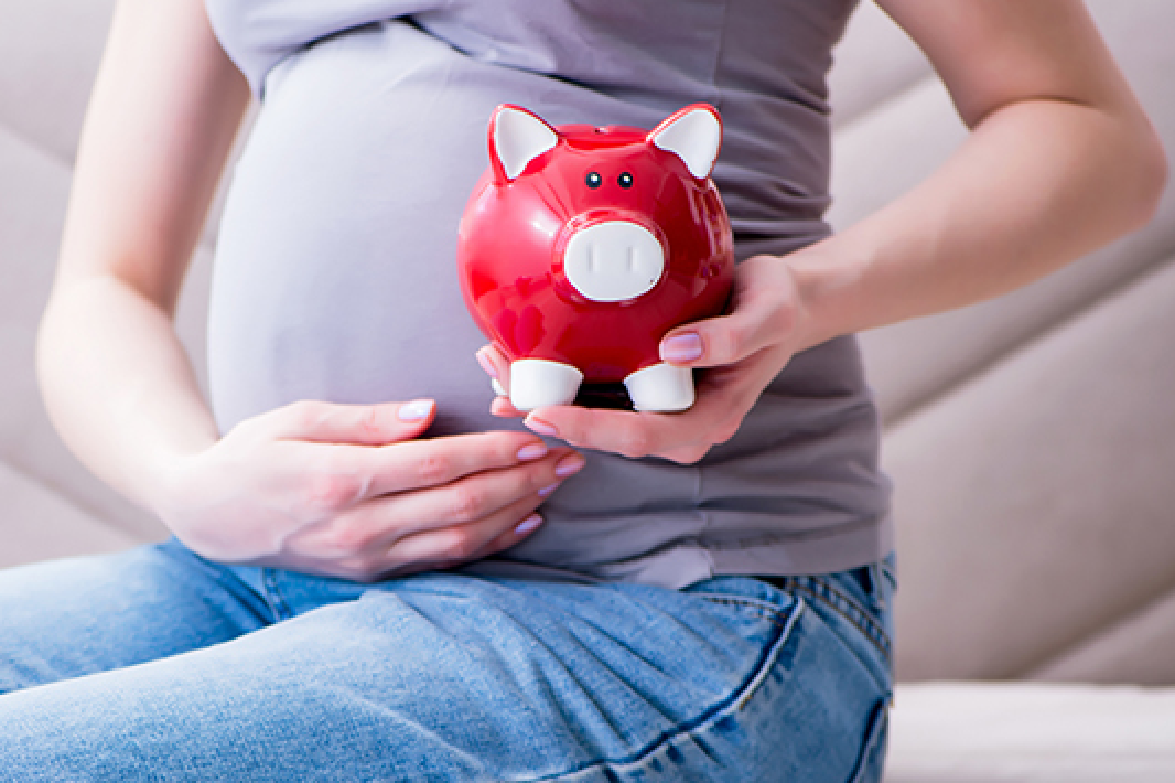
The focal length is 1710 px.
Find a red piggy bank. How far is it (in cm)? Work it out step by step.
Location: (596, 252)
Endpoints: (558, 402), (627, 129)
Span in the image = √((627 - 558)² + (402 - 129)²) = 282 px
Physical span ≈ 11.6 cm
Depth = focal length × physical span / span in the image = 1710 × 11.6 / 282 = 70.3 cm
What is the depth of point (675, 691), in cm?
74.2
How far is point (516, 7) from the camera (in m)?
0.81
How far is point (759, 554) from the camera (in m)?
0.79
